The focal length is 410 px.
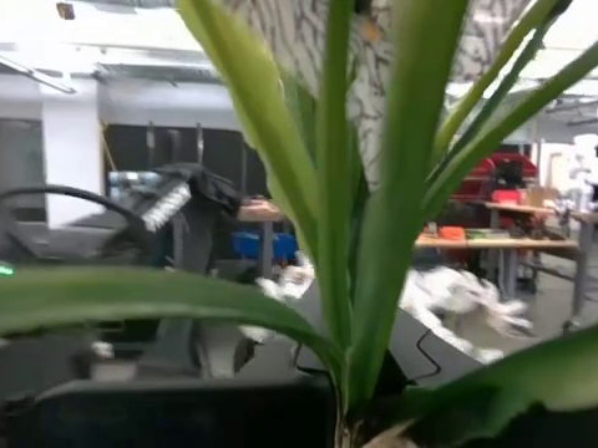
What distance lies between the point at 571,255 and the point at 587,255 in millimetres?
108

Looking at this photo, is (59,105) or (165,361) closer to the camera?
(165,361)

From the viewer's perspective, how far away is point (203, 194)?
0.552m

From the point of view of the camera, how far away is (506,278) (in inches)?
134.87

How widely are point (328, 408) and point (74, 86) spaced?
559.9 cm

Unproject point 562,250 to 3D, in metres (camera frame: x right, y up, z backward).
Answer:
(2.070, -0.210, -3.098)

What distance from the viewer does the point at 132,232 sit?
15.95 inches

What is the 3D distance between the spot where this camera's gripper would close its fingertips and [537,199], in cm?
398.6

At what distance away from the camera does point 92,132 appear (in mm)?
4620

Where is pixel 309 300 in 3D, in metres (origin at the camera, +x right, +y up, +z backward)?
(0.002, -0.017, -0.091)

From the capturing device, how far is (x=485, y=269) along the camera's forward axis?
4.114 metres

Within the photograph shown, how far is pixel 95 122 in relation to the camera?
182.50 inches

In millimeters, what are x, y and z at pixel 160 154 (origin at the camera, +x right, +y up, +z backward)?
(-1495, 744, -4347)

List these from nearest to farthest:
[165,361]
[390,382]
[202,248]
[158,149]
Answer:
1. [390,382]
2. [165,361]
3. [202,248]
4. [158,149]

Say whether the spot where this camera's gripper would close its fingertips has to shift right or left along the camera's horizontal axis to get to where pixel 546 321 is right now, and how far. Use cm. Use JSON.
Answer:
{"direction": "right", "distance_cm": 203.1}

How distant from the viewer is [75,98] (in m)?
4.706

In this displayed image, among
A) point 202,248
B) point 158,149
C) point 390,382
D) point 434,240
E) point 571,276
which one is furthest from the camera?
point 158,149

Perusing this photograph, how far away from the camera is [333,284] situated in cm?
7.7

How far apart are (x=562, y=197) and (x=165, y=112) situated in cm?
400.2

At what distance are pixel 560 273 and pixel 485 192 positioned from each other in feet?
3.650

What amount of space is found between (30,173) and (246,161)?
8.201 feet

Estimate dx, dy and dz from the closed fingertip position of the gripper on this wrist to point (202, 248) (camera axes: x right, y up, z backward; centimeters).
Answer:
(-14.8, -1.5, -45.7)

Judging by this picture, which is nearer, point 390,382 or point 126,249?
point 390,382

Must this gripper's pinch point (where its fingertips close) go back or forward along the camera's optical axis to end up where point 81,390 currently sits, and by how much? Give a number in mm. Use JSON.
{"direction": "back", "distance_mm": 75}

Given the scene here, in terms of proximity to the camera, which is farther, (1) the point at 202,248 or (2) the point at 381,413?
(1) the point at 202,248

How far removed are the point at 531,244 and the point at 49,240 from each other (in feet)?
10.945

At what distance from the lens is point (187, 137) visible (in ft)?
14.372
